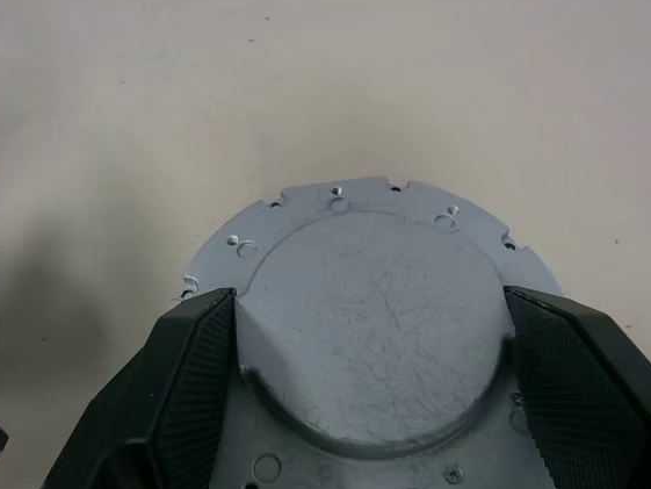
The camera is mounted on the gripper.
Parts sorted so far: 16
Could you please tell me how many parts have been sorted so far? 16 parts
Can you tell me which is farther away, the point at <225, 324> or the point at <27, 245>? point at <27, 245>
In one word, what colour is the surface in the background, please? Beige
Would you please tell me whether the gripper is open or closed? The gripper appears to be open, with its two fingers spread apart.
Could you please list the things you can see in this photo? A round grey metal-like part with notches and screws, two black ribbed gripper fingers, and a pale surface with small dark specks.
